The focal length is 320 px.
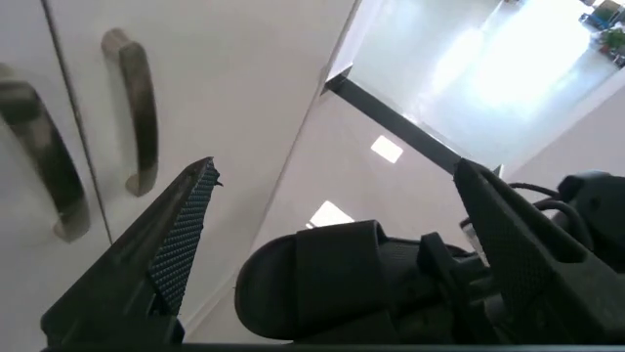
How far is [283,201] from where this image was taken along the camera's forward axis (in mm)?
917

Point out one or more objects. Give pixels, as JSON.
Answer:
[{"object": "handles", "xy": [138, 112]}]
